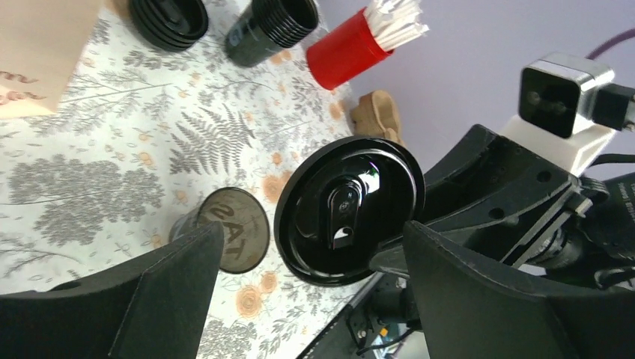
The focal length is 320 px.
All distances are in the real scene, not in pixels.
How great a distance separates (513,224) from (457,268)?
128 mm

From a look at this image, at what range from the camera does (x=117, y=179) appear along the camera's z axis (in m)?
0.343

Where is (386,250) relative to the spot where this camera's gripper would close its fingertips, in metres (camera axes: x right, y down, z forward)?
(0.040, 0.020, 0.033)

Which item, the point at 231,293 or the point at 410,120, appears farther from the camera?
the point at 410,120

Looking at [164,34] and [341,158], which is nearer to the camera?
[341,158]

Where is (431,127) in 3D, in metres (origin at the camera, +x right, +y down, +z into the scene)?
(0.276, -0.136, 0.787)

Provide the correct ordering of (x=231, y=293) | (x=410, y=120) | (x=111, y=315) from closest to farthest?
(x=111, y=315) < (x=231, y=293) < (x=410, y=120)

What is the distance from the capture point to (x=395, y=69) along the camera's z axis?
31.31 inches

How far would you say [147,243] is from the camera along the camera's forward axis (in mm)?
349

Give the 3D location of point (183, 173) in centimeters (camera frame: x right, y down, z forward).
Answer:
(-17.0, -1.1, 40.3)

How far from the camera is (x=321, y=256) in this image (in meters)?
0.179

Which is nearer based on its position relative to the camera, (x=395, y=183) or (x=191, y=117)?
(x=395, y=183)

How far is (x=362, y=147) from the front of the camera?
6.18 inches

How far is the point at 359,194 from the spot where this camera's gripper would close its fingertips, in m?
0.037

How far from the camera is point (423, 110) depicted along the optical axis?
2.583 feet

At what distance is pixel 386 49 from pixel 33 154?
59.1cm

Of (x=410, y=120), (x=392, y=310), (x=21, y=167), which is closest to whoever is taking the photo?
(x=21, y=167)

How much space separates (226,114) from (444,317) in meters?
0.443

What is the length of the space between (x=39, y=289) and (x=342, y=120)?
0.591 meters

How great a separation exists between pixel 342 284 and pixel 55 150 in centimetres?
30.8

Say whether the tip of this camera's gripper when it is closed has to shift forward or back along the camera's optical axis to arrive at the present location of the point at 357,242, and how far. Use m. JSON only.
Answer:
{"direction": "forward", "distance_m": 0.039}

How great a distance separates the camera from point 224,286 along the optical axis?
403 millimetres

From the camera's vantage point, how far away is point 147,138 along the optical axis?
0.380 m

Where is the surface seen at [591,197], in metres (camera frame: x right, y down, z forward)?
(0.196, 0.010, 0.229)

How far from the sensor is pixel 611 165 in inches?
24.18

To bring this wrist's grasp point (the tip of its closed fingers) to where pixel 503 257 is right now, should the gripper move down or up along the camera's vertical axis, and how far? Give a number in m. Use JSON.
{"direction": "down", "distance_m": 0.027}

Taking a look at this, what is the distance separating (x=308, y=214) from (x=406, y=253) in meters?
0.053
